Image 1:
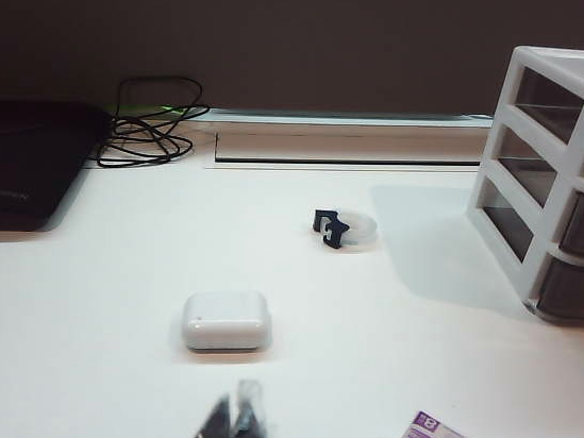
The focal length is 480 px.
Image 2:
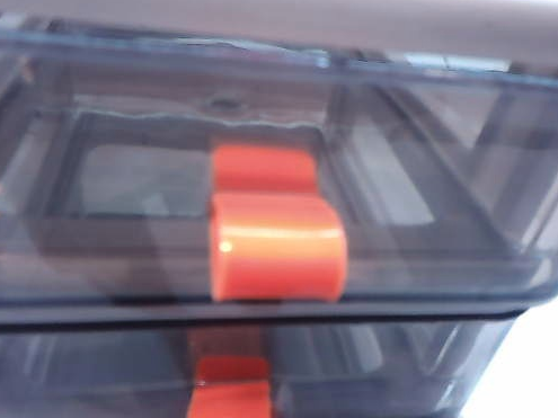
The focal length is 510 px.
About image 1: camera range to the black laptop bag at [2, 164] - 460 mm
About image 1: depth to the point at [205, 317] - 305 mm
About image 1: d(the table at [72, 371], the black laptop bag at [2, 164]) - 272 mm
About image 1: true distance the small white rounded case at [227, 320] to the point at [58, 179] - 243 mm
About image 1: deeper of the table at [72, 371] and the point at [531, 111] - the point at [531, 111]
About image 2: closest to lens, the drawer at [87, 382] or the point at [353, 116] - the point at [353, 116]
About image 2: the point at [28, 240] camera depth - 91 mm
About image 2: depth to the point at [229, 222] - 75 mm
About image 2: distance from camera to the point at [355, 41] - 78 mm
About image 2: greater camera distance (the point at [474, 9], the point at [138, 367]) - the point at [138, 367]
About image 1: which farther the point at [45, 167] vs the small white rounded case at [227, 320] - the point at [45, 167]
